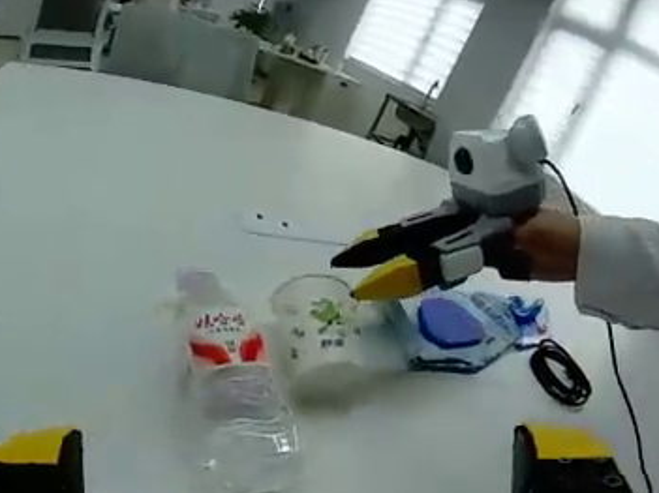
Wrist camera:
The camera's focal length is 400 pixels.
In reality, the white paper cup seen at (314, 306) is 2.2 inches wide.
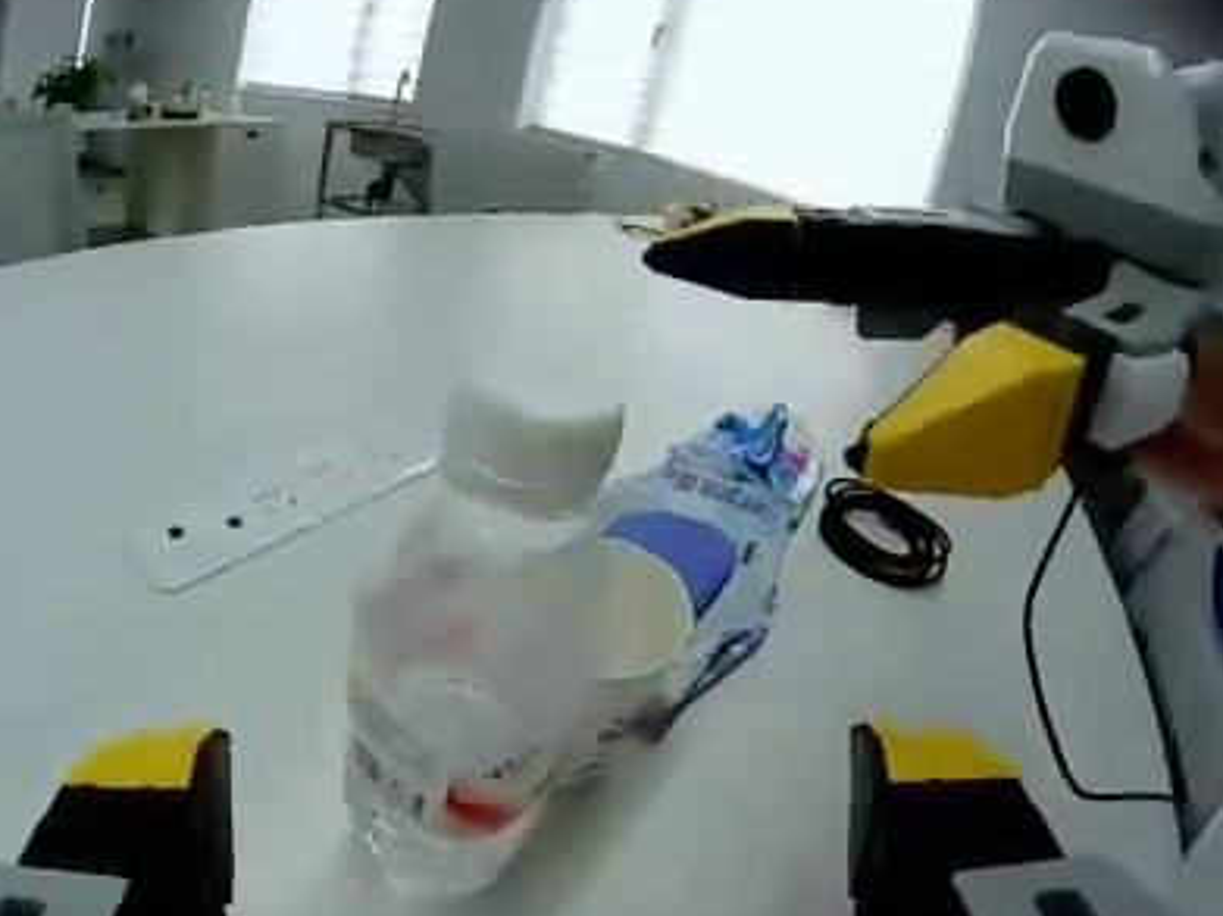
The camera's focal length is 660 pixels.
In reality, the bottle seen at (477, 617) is 2.0 inches wide.
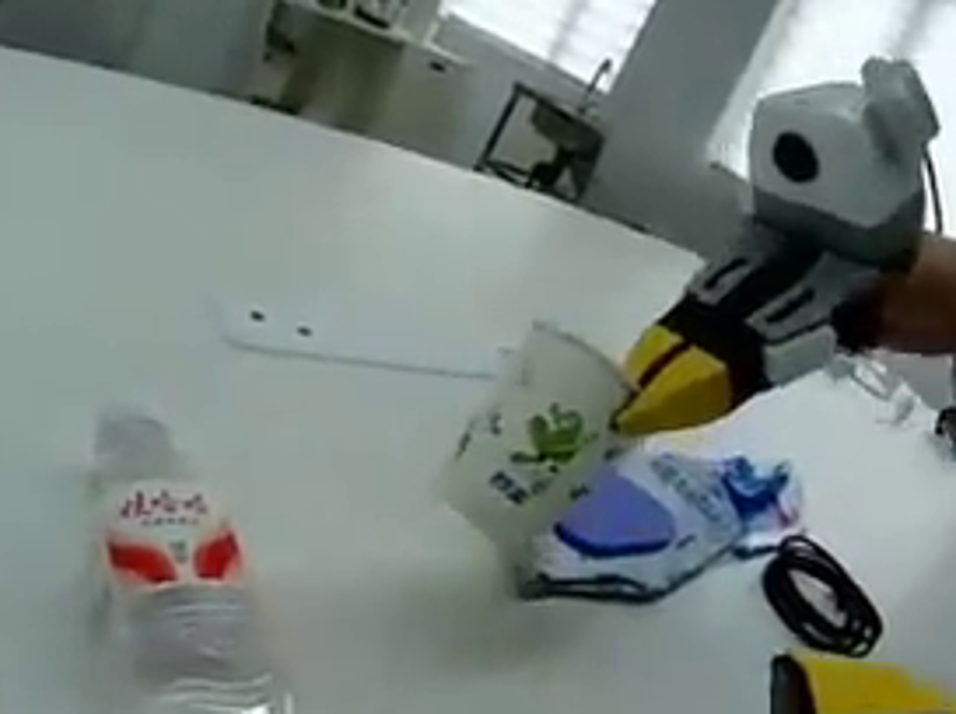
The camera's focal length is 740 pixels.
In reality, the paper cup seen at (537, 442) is 2.1 inches wide.
